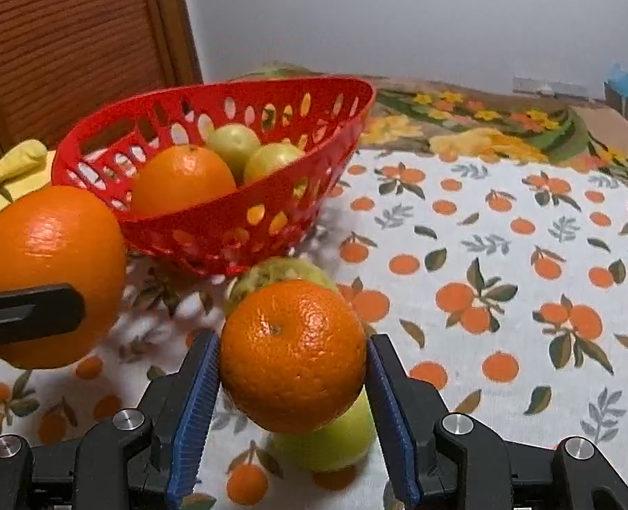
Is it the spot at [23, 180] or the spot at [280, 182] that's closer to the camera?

spot at [280, 182]

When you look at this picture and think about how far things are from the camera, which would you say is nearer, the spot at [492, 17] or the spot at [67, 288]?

spot at [67, 288]

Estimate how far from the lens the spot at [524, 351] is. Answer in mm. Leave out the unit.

214

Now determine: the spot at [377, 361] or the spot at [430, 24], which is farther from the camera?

spot at [430, 24]

